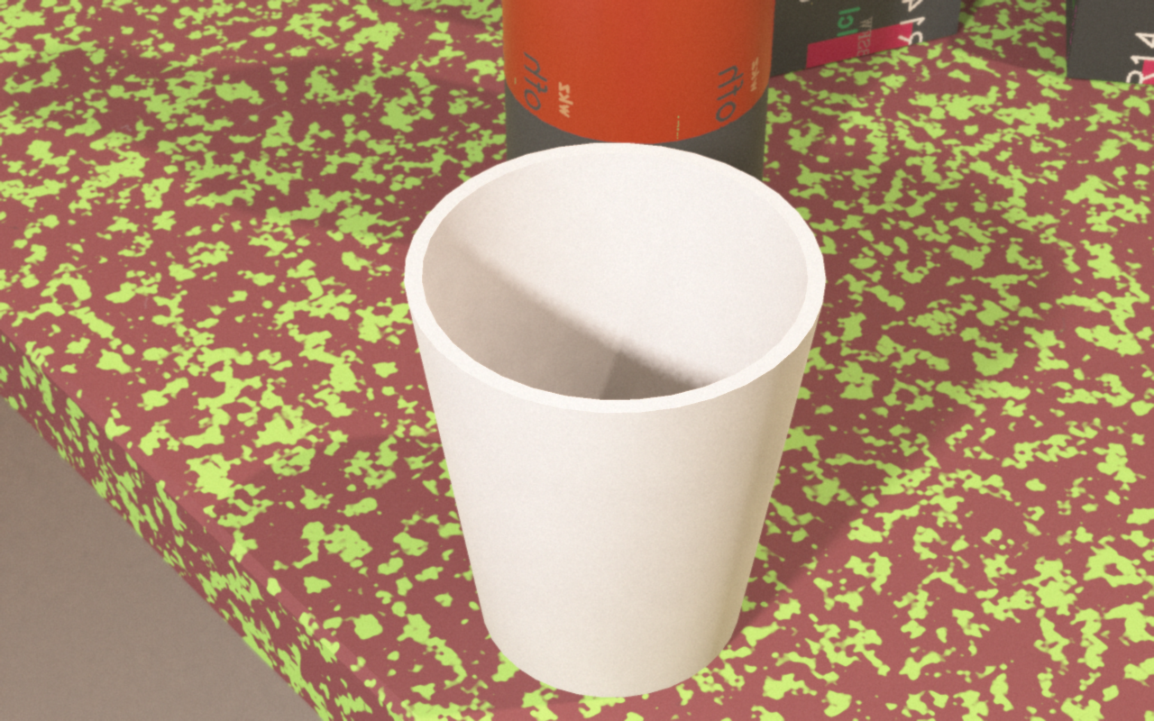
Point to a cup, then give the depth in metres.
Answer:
(613, 312), 0.452 metres

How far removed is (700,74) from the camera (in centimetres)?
49.9

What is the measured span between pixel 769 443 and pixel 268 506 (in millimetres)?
123

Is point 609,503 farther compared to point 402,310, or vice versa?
point 402,310

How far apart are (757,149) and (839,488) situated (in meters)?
0.088

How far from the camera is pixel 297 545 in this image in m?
0.474

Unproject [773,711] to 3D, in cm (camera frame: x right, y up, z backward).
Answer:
(3.7, -6.6, -44.2)

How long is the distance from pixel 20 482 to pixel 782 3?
3.756 ft

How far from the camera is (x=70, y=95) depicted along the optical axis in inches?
23.21

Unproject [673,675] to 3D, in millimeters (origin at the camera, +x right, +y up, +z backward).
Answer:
(18, -60, -444)

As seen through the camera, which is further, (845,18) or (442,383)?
(845,18)

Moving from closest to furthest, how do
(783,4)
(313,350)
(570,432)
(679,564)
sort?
(570,432)
(679,564)
(313,350)
(783,4)

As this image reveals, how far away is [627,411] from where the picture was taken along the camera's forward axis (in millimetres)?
381

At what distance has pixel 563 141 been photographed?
514 mm

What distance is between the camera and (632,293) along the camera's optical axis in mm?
449

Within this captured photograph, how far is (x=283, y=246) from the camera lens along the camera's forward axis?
54.5 cm

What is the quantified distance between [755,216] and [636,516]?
6.2cm

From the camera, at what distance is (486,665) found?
17.75 inches
